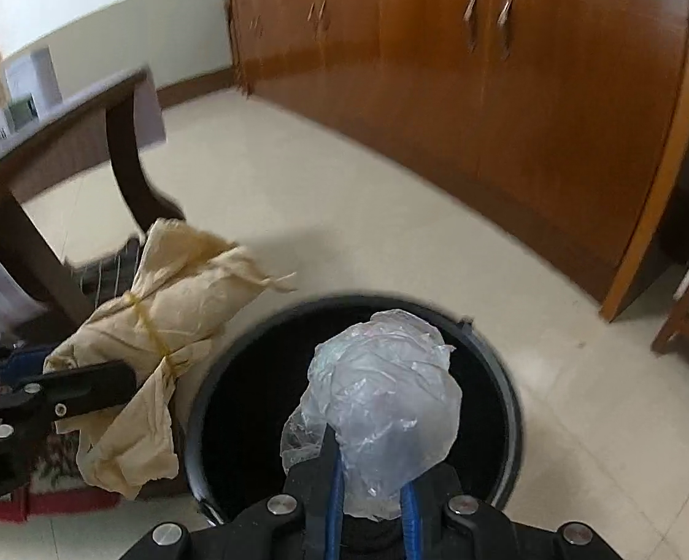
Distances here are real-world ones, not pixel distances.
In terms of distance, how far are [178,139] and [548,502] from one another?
1.966 metres

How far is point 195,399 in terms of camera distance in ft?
0.863

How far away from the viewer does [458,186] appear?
2.890 ft

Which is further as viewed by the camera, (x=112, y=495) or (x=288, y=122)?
(x=288, y=122)

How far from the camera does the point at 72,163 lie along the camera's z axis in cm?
54.9

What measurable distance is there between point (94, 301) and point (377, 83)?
90.5 cm

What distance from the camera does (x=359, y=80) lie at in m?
1.063

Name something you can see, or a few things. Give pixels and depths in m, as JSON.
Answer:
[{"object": "round black trash bin", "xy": [511, 403], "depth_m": 0.238}, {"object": "brown wooden cabinet", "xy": [518, 65], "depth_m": 0.570}]

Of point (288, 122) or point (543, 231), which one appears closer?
point (543, 231)

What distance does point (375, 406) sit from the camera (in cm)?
9.4

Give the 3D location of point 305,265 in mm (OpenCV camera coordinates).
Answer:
(-80, -30, 767)

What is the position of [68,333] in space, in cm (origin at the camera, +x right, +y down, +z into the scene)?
(-25.1, 3.7, 27.1)

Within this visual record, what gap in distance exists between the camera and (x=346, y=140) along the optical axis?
4.294ft

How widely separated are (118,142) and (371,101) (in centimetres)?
75.0

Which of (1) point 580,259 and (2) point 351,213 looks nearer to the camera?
(1) point 580,259

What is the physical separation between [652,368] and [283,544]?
2.352ft

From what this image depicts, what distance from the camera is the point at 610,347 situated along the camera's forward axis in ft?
1.783

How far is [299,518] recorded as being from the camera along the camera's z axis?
2.61 inches
